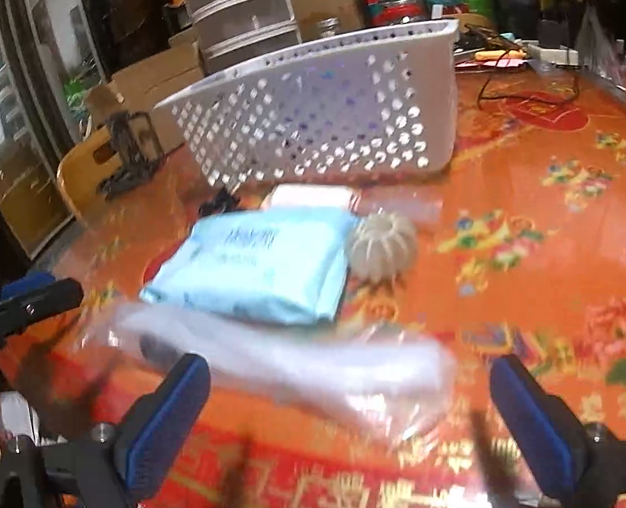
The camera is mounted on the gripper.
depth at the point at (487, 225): 0.217 meters
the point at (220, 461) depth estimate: 0.147 meters
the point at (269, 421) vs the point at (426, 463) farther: The point at (269, 421)
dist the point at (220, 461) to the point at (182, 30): 1.477 meters
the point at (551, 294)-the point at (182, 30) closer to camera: The point at (551, 294)
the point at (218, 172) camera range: 0.364 meters
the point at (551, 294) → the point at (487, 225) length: 0.073 meters
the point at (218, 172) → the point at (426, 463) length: 0.335 meters
